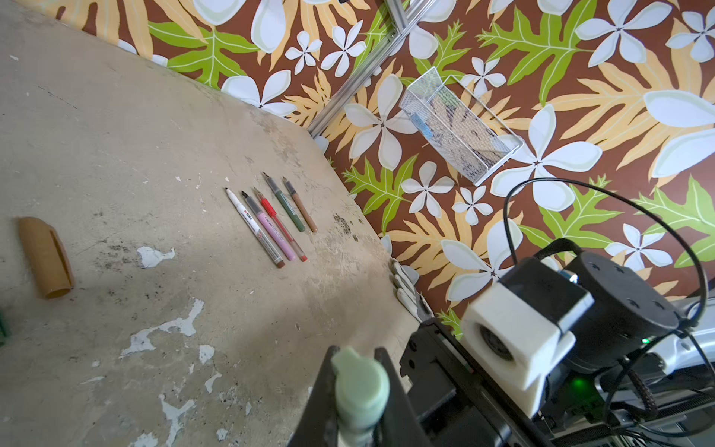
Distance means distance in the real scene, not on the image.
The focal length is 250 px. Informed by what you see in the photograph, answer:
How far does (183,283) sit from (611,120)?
826 mm

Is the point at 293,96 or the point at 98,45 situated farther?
the point at 293,96

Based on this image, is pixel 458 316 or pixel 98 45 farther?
pixel 458 316

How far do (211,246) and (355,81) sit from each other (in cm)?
67.2

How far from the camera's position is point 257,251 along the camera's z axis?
336mm

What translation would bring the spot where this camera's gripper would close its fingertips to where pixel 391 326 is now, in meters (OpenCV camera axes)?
(0.070, 0.142, 0.391)

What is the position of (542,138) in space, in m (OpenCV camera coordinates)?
(0.447, -0.185, 0.598)

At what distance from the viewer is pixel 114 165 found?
0.255 m

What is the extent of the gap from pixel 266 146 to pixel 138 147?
24.6cm

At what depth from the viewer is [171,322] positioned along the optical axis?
0.704ft

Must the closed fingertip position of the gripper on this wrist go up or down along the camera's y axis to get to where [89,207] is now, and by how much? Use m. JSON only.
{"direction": "up", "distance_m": 0.061}

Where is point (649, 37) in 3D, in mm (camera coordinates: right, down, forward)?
(601, -351, 513)

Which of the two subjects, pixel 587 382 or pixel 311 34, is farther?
pixel 311 34

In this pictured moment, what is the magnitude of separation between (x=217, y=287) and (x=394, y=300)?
15.44 inches

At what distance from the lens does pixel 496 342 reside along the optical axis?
11.4 cm

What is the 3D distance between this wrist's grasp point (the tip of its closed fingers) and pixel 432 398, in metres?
0.083

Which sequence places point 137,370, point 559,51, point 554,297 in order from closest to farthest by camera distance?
point 554,297
point 137,370
point 559,51

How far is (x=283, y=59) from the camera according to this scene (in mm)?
587

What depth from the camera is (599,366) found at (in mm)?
164

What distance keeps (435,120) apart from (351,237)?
1.069 feet

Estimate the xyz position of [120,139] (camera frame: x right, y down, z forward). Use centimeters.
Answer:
(-26.1, -8.4, 27.7)

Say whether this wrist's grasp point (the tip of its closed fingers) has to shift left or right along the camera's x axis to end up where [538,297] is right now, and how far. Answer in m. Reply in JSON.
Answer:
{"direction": "right", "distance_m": 0.080}

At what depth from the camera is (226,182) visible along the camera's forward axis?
36.6 centimetres

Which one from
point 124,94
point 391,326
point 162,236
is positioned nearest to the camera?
point 162,236

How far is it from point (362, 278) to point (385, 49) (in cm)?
62.5

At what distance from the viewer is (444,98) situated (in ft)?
2.236

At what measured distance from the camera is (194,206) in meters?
0.300
